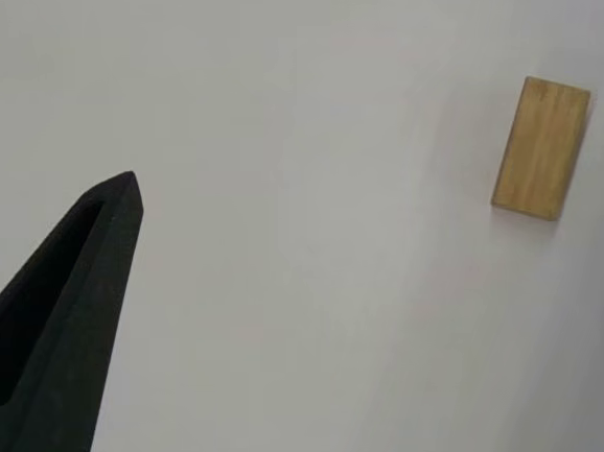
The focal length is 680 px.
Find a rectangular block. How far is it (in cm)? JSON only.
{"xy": [540, 147], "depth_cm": 29.4}
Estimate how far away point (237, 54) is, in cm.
35.9
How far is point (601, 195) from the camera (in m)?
0.32
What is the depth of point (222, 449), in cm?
36.0
